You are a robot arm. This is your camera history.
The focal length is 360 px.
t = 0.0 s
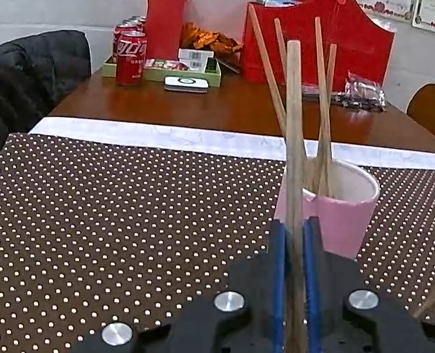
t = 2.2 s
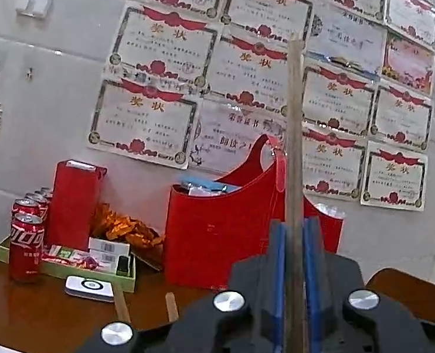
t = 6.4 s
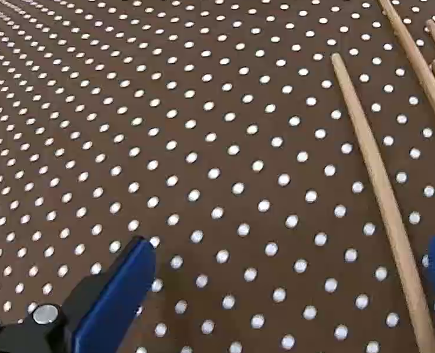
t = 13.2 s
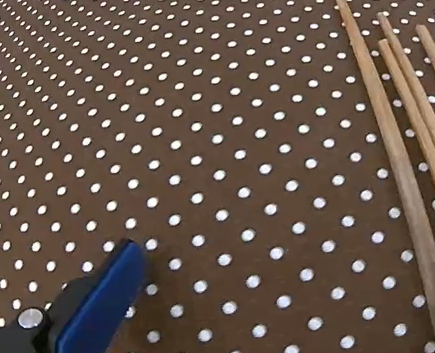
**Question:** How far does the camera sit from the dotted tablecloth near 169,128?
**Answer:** 14.6 cm

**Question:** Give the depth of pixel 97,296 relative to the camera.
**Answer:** 8.9 cm

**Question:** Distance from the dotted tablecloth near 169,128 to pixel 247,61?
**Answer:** 4.8 cm

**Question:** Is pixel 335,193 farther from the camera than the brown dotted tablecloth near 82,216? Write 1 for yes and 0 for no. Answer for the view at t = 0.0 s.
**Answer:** 0

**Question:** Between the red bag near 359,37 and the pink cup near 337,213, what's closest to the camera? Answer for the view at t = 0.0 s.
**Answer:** the pink cup

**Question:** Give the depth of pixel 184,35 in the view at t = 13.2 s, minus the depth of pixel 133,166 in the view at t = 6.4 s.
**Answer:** 3.0 cm

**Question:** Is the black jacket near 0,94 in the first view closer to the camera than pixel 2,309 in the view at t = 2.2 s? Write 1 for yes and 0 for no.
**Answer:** 0

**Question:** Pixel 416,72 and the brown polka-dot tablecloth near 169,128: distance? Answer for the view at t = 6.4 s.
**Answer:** 10.7 cm

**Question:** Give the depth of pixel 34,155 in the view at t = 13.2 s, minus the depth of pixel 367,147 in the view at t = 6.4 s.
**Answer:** 3.5 cm

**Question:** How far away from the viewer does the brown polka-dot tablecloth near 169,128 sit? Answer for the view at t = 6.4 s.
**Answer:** 14.9 cm

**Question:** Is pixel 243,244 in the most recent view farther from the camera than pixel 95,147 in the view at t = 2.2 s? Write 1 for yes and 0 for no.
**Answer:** 0

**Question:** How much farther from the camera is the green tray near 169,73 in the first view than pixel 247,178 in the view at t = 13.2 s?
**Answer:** 69.4 cm

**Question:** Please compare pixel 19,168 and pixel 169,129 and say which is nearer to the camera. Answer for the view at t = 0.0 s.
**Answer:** pixel 19,168

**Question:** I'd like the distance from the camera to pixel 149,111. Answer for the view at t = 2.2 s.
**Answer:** 93.3 cm

